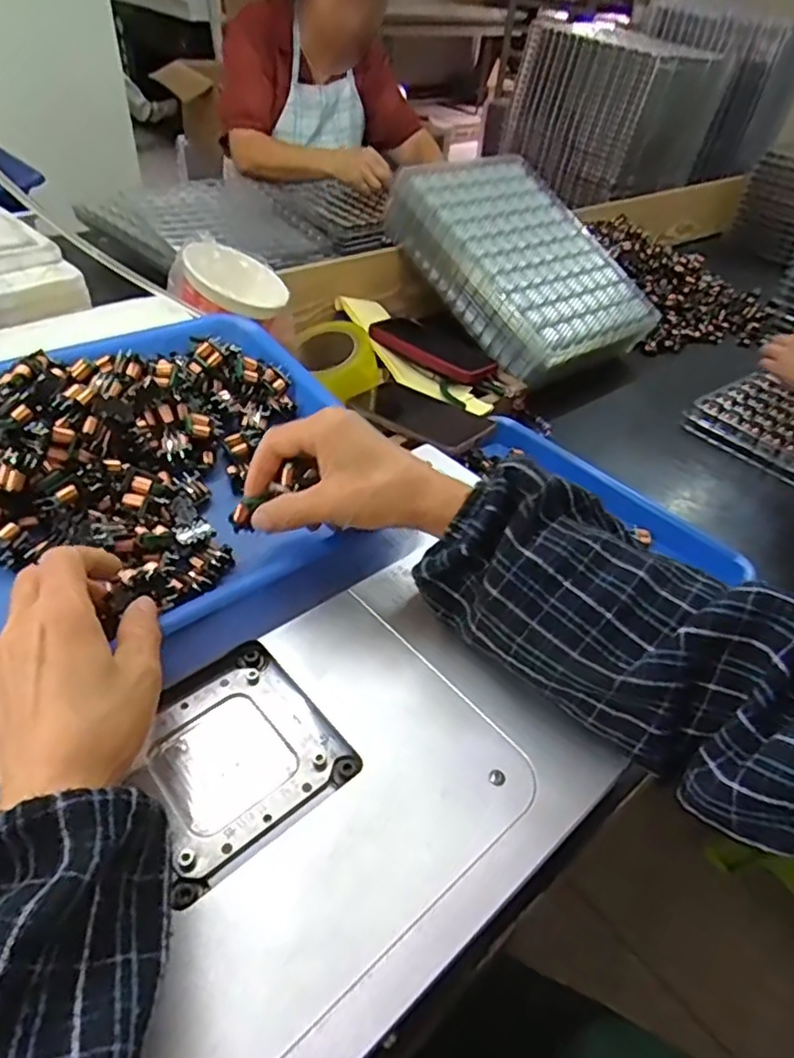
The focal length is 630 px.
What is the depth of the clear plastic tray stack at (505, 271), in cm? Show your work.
Edges: (427, 164), (598, 362)
Physical size ≈ 37.5 cm
Size in the image = sqrt((598 - 427)^2 + (362 - 164)^2) = 262 px
Depth = focal length * physical size / size in the image = 630 * 37.5 / 262 = 90.2 cm
